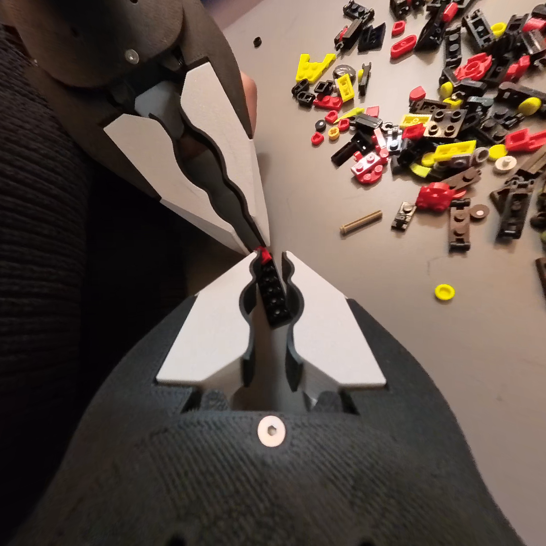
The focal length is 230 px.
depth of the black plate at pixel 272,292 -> Approximately 15.2 centimeters
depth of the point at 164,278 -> Approximately 17.4 centimeters
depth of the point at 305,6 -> Approximately 20.7 centimeters
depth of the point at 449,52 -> Approximately 14.2 centimeters
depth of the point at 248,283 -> Approximately 10.2 centimeters
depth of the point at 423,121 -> Approximately 13.9 centimeters
